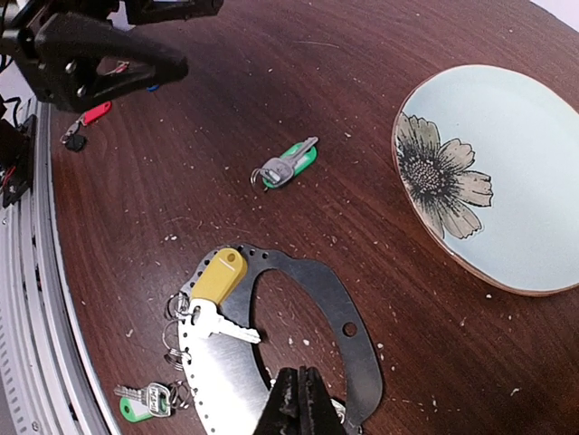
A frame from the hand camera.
With 12 o'clock as straight ahead, which is closer to the direction of the red-tagged key at [91, 118] for a viewer in front of the camera looking back at it: 9 o'clock or 3 o'clock? -> 3 o'clock
Cropping steadily from the right border, which object starts losing pixels first: the red-tagged key at [91, 118] or the yellow-tagged key at [226, 271]? -> the yellow-tagged key
Nudging the yellow-tagged key at [226, 271] sideways with fingers on its left side in the camera's view: toward the gripper or away from the gripper? -> toward the gripper
